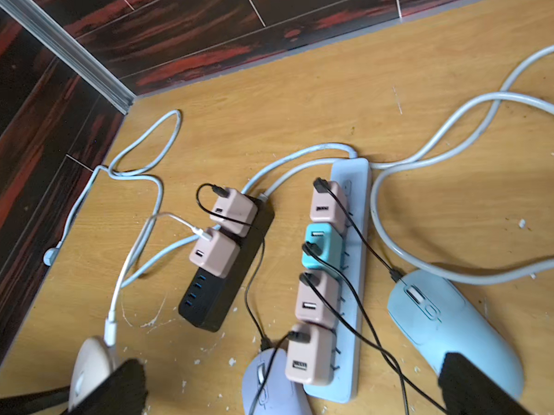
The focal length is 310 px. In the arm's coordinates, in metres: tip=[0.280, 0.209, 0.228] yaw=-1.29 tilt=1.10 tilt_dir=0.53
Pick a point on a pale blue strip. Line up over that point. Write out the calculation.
Pale blue strip: at (352, 181)
Spot straight below the gripper: (407, 400)
Offset right in the picture ≈ -0.015 m
Offset up in the picture ≈ 0.197 m
Picture right, in the arm's axes = (cos(yaw), sin(yaw)) = (cos(-1.29), sin(-1.29)) = (0.277, -0.961)
Picture up, in the arm's axes = (-sin(yaw), cos(yaw)) = (0.961, 0.277)
Move = offset right * picture right + offset up * picture up = -0.015 * (0.277, -0.961) + 0.197 * (0.961, 0.277) = (0.185, 0.069) m
Goal = tip + move = (0.280, 0.209) + (0.185, 0.069) = (0.465, 0.278) m
Distance to move = sqrt(0.185^2 + 0.069^2) = 0.197 m
Already lined up (within 0.02 m)? 0.197 >= 0.02, so no
